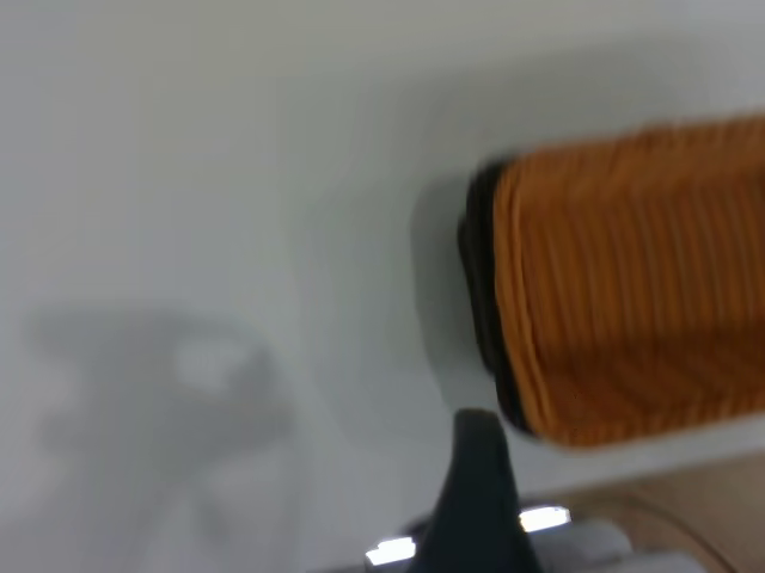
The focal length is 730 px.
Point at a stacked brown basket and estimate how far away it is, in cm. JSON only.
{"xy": [632, 288], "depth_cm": 57.0}
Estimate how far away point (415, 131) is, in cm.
58.1
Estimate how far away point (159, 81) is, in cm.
53.3
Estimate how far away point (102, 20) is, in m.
0.526
